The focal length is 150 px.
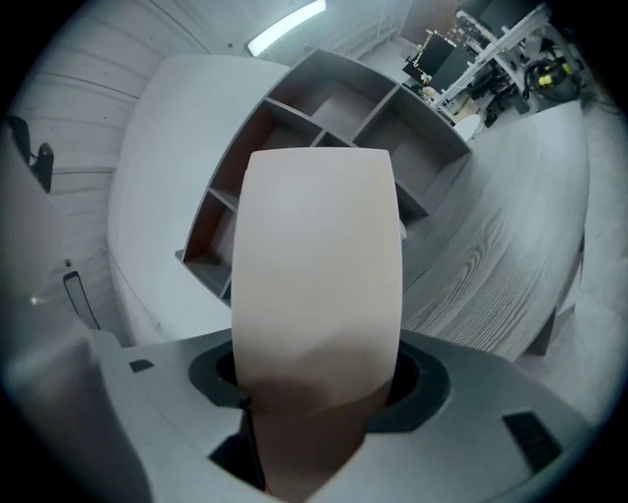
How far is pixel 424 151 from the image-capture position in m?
0.374

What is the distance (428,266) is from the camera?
0.770 ft

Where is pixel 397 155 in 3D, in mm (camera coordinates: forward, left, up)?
(395, -269, 308)

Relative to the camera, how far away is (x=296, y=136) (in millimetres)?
422

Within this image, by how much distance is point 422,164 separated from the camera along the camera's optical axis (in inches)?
15.26

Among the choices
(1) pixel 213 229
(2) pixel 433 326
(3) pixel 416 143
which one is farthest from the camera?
(1) pixel 213 229

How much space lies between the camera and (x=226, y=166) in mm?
373

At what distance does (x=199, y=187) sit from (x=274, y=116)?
1.396 ft

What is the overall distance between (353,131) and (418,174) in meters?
0.254

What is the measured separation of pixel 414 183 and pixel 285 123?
0.470m

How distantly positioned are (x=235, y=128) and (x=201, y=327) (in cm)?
108.4

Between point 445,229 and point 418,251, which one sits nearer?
point 445,229

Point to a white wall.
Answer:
[158, 188]

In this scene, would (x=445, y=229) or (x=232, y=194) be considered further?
(x=232, y=194)

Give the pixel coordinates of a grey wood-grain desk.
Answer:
[501,236]

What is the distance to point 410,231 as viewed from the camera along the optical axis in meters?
0.363

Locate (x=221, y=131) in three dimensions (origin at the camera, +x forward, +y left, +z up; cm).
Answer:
(45.0, 38.4, 49.2)

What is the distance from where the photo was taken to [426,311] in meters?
0.183

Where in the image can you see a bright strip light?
(285,28)

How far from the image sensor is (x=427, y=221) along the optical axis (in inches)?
12.45

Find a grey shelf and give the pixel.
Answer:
(338, 102)
